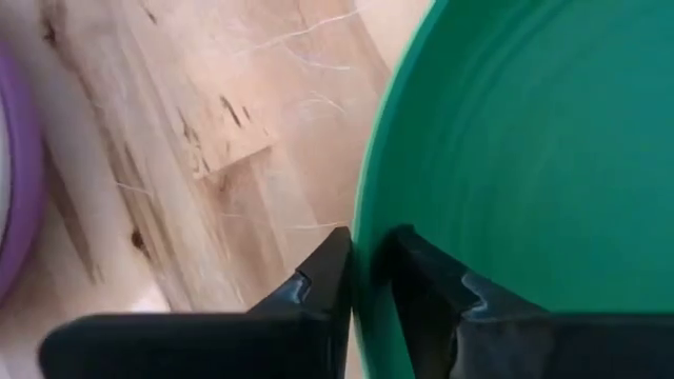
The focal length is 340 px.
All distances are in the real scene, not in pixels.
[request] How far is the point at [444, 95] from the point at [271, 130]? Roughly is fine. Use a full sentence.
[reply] The estimated distance from the point at [271, 130] to the point at [444, 95] is 7 cm.
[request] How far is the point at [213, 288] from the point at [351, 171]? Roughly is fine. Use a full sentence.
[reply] A straight line from the point at [213, 288] to the point at [351, 171] would be 8 cm long.
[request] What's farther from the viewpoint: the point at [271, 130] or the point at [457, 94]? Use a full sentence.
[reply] Ranking the point at [271, 130] and the point at [457, 94] by depth, the farther comes out as the point at [271, 130].
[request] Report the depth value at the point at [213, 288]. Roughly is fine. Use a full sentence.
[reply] Measured from the camera, the point at [213, 288] is 15 cm away.
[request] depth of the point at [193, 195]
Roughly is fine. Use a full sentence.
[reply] The point at [193, 195] lies at roughly 15 cm from the camera.
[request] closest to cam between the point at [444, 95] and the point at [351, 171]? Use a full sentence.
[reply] Looking at the point at [444, 95] and the point at [351, 171], what sits nearer the lens is the point at [444, 95].
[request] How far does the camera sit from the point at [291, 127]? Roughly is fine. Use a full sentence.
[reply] The camera is separated from the point at [291, 127] by 14 cm.
